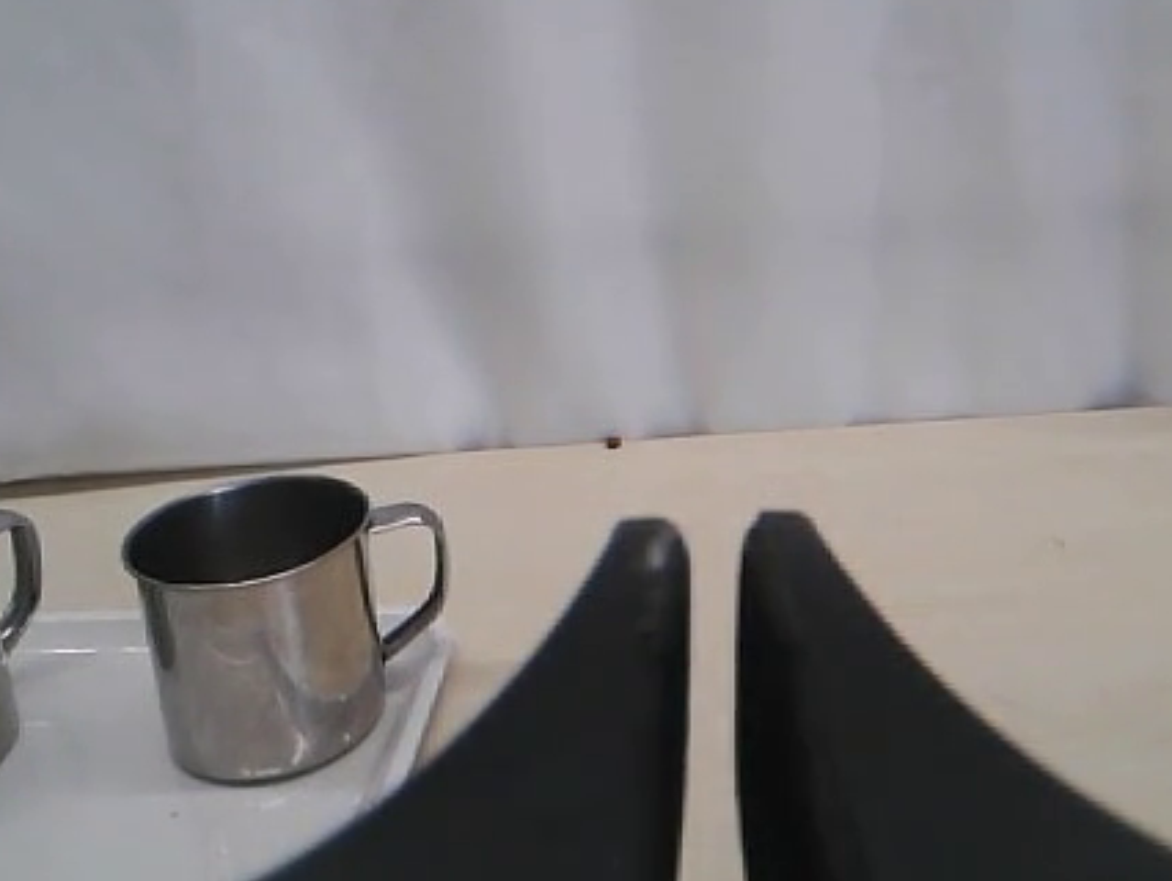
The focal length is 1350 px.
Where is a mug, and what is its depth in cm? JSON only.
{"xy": [268, 648], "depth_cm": 45.7}
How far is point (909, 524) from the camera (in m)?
0.623
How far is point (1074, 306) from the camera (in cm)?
71.6
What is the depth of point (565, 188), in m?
0.676
